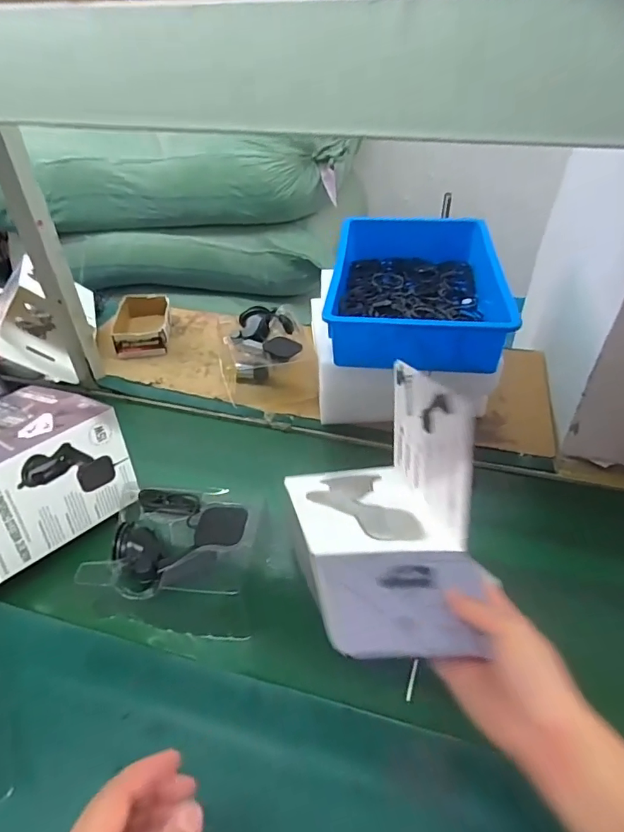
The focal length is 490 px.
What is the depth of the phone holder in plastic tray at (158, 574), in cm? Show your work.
Opposite edges: (78, 565), (253, 565)
True size ≈ 21.7 cm
Apparent size = 253 - 78 = 175 px
Depth = focal length · true size / apparent size = 490 · 21.7 / 175 = 60.8 cm
